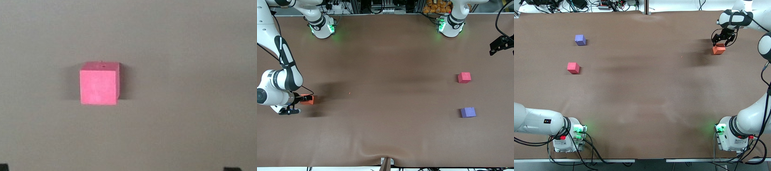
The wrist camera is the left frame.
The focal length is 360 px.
Side to side, the width of the red-pink cube at 100,84 is about 6.8 cm.
The red-pink cube at 100,84 has a depth from the camera of 59.4 cm.
